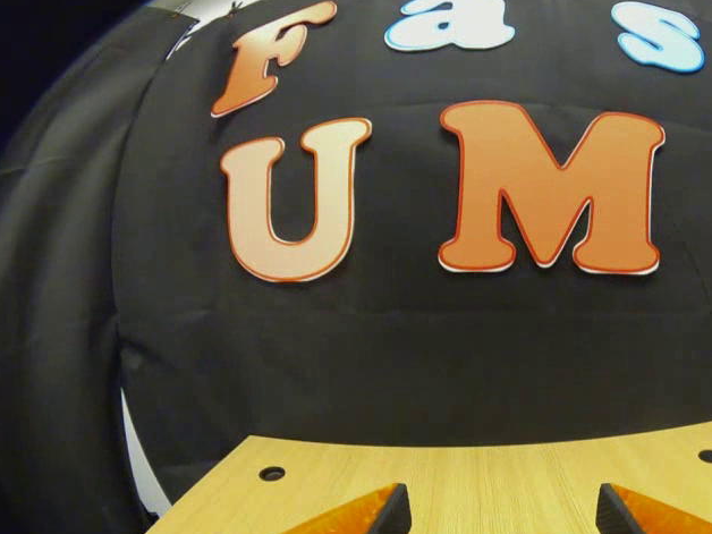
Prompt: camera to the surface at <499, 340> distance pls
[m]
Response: 0.522 metres

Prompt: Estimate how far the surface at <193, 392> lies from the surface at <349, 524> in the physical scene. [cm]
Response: 76.5 centimetres

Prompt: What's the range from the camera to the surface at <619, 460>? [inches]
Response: 14.5 inches

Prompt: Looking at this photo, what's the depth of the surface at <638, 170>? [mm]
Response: 454 millimetres

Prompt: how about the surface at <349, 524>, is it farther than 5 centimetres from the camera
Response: yes

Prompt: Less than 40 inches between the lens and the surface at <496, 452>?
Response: yes

